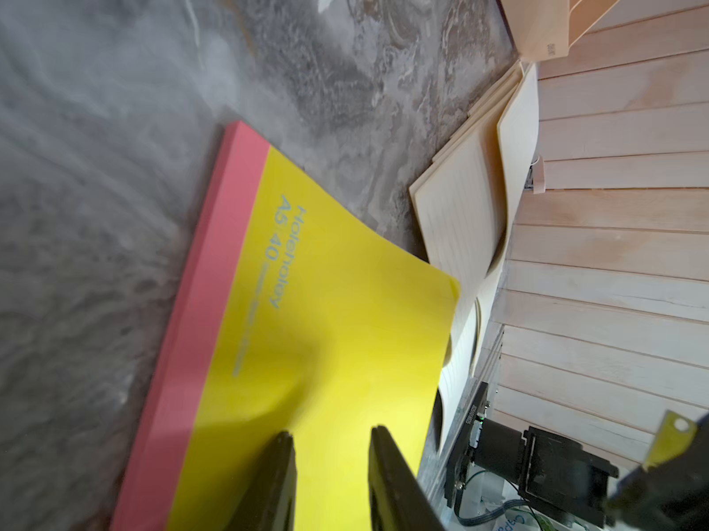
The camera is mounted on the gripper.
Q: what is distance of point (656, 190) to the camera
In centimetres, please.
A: Maybe 54.5cm.
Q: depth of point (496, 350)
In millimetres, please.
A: Its depth is about 619mm.
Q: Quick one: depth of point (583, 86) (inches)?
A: The camera is 22.3in from point (583, 86).
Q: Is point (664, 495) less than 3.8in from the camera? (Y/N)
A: N
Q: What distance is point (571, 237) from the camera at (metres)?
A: 0.618m or so.
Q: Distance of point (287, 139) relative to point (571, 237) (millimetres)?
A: approx 691mm
